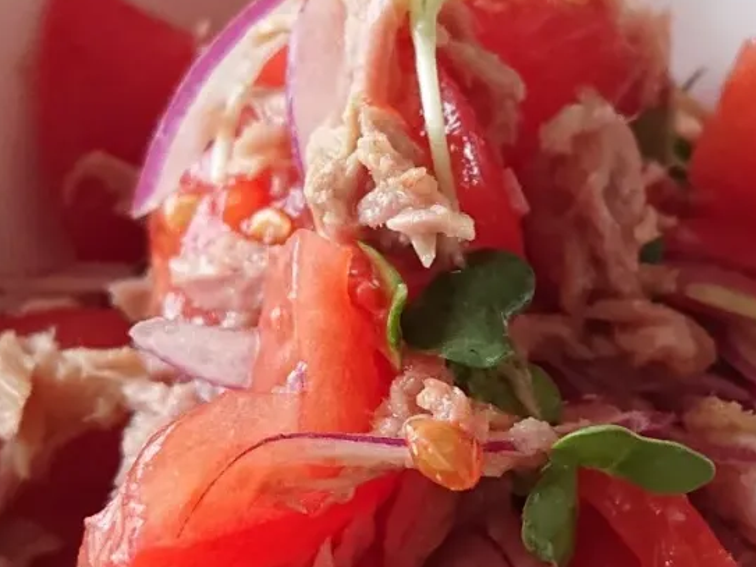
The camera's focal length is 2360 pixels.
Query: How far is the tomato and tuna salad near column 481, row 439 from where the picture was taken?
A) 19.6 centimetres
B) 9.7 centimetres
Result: A)
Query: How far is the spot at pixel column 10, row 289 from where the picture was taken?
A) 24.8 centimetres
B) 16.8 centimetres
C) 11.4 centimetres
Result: A)
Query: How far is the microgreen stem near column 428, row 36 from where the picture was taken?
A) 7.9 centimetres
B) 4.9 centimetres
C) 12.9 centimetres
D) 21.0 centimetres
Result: D)
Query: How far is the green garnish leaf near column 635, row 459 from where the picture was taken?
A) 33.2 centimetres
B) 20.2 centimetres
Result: B)
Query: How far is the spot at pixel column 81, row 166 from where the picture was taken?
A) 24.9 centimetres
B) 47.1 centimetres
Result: A)
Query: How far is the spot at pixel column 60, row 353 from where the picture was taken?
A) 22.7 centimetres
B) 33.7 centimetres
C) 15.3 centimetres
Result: A)
